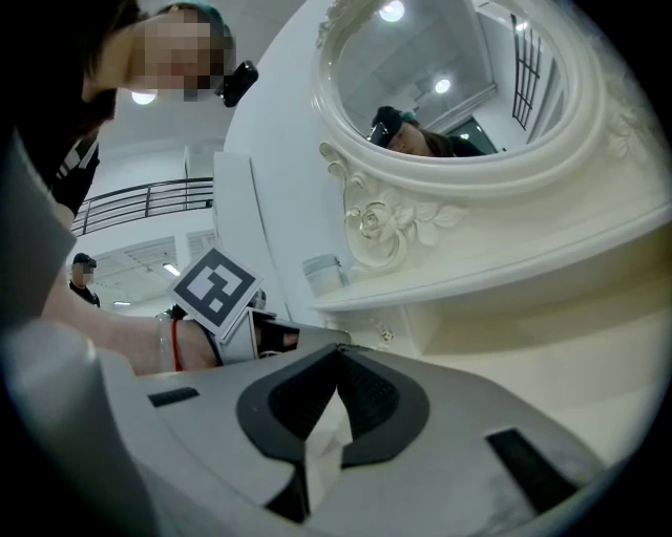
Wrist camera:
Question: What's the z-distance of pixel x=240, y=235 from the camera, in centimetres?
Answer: 79.9 cm.

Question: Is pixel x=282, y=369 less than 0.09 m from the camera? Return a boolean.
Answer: True

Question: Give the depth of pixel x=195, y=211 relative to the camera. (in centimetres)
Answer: 232.4 cm.

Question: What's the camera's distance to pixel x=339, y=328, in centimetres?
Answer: 22.0 cm.

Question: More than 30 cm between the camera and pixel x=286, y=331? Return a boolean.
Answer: False

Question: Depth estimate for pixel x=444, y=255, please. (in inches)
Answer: 8.1 in.

